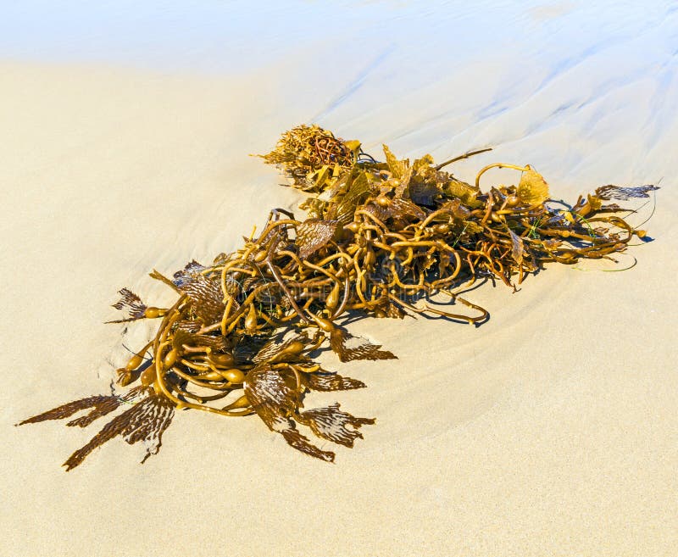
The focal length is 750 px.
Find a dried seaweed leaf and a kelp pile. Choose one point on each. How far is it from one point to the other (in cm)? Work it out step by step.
Dried seaweed leaf: at (78, 406), depth ≈ 110.5 cm
Kelp pile: at (330, 282), depth ≈ 119.6 cm
Offset in the image plane ≈ 41.1 cm
Depth offset = 119.6 - 110.5 = 9.1 cm
Distance = √(offset in the image plane² + depth offset²) = √(41.1² + 9.1²) = 42.1 cm
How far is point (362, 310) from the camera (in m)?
1.281
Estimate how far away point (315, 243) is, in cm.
120.5
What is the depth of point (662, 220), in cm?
153.5
